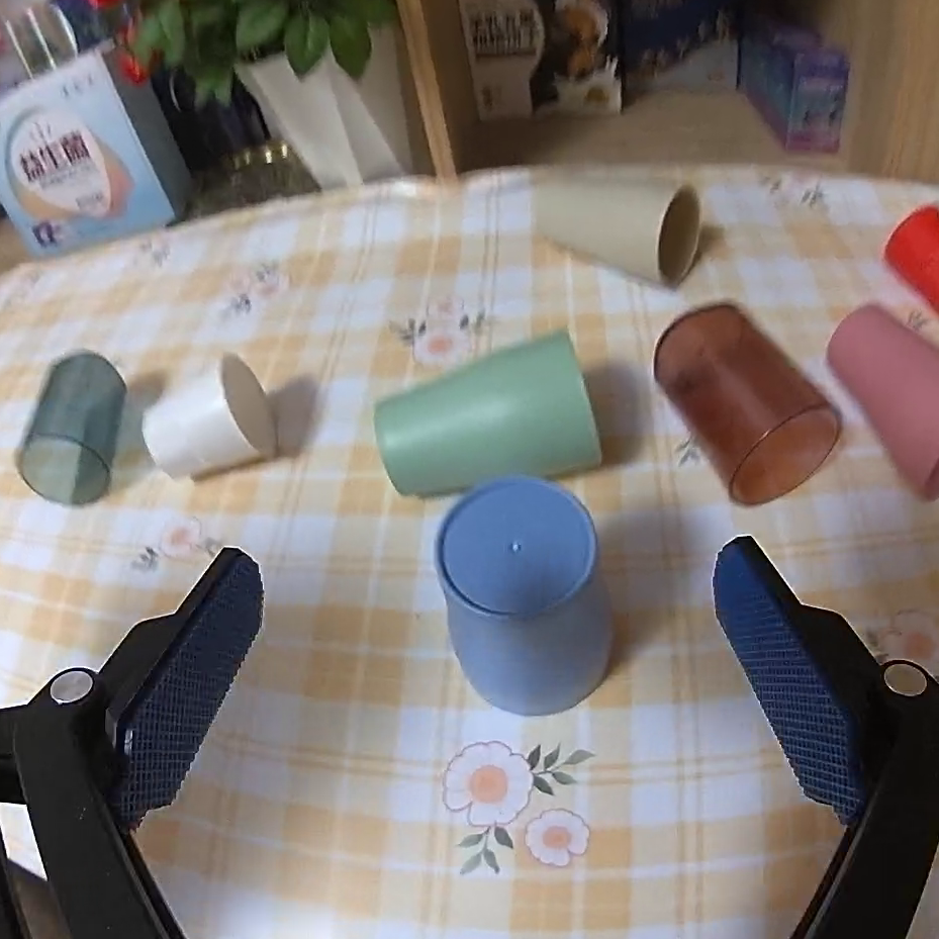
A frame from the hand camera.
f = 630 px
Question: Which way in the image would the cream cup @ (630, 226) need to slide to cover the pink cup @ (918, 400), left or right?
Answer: Right

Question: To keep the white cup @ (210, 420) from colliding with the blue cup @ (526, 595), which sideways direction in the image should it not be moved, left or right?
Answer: Right

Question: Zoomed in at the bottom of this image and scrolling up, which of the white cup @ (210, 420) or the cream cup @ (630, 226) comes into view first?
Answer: The white cup

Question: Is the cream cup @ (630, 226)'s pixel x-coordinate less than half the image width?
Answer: No

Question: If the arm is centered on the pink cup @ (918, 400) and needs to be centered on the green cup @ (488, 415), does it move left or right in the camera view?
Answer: Left

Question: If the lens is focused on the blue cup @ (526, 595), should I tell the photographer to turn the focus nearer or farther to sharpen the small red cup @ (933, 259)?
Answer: Farther

